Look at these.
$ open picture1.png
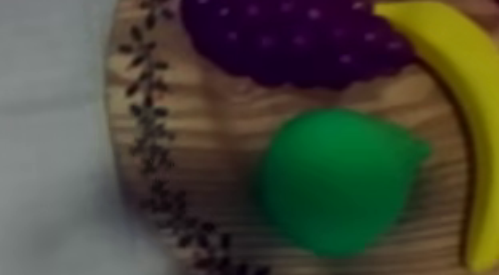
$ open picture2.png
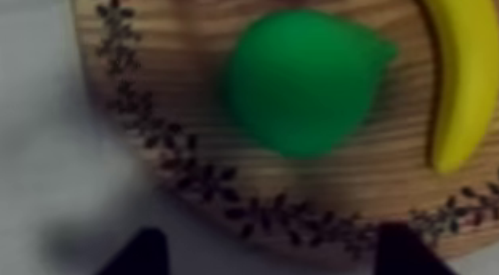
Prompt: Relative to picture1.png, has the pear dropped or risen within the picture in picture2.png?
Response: risen

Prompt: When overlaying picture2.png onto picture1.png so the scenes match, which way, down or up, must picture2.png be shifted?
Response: down

